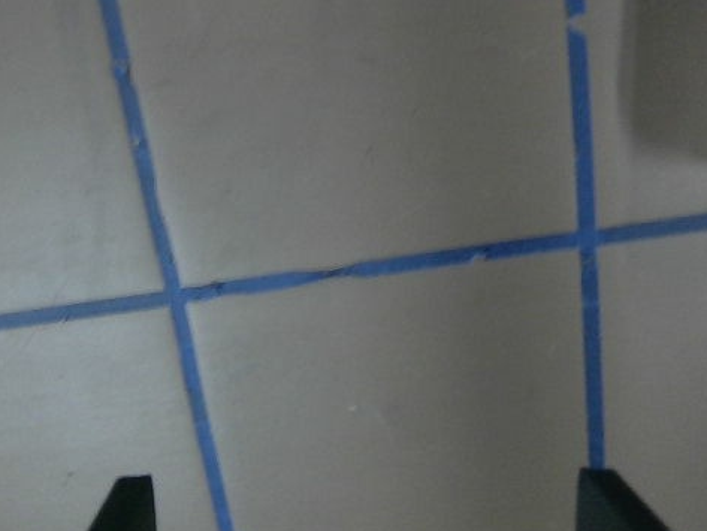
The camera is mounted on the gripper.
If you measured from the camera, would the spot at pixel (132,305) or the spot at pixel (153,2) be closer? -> spot at pixel (153,2)
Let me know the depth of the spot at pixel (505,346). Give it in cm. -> 42
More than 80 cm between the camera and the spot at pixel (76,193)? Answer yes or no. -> No.
